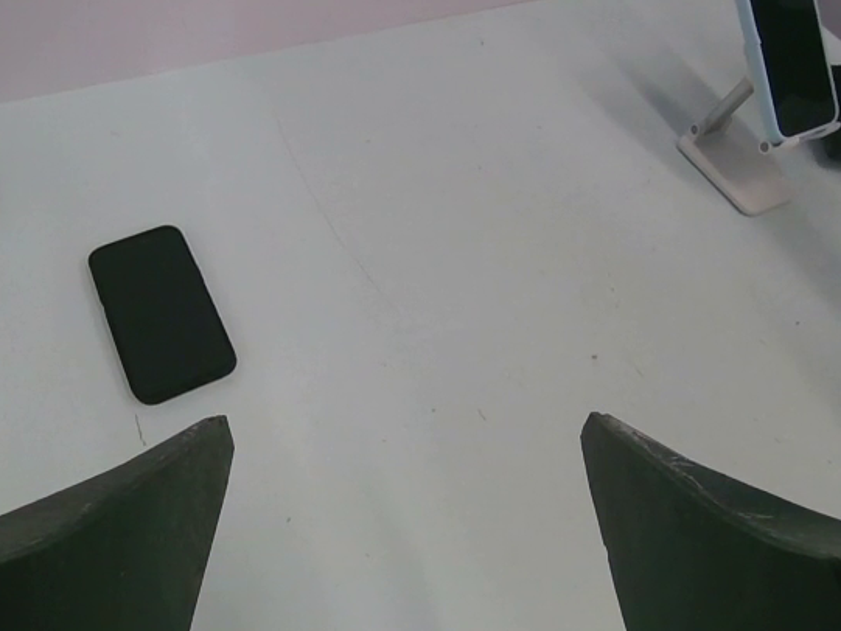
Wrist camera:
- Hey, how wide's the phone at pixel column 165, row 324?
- Somewhere near 7.4 centimetres.
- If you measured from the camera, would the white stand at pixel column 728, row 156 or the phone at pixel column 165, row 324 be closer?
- The phone is closer.
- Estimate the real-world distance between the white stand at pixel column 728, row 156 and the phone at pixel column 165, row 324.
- 54.3 centimetres
